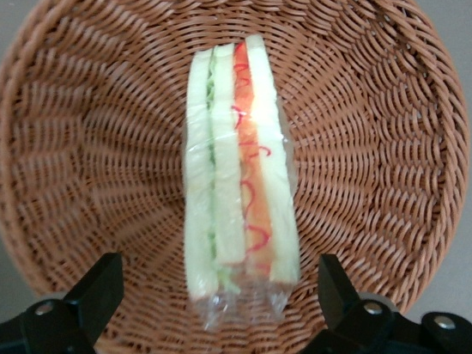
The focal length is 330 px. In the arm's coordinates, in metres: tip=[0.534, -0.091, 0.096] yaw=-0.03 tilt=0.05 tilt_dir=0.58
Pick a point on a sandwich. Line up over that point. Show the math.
Sandwich: at (239, 174)
Going straight down, the gripper lands at: (223, 258)
Offset right in the image ≈ 0.009 m
Offset up in the image ≈ 0.043 m
Image right, in the arm's axes = (cos(yaw), sin(yaw)) = (cos(-0.03), sin(-0.03)) = (1.000, -0.030)
Image up, in the arm's axes = (-sin(yaw), cos(yaw)) = (0.030, 1.000)
Move = offset right · image right + offset up · image up = 0.009 · (1.000, -0.030) + 0.043 · (0.030, 1.000) = (0.010, 0.043) m
New position = tip + move = (0.534, -0.091) + (0.010, 0.043) = (0.544, -0.048) m
Length of the move = √(0.010² + 0.043²) = 0.044 m
Lined up already (within 0.02 m)? 0.044 ≥ 0.02, so no
